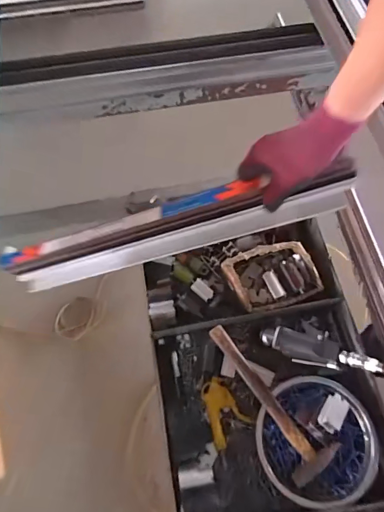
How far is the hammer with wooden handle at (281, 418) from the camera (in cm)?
70.1
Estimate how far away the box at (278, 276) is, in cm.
79.9
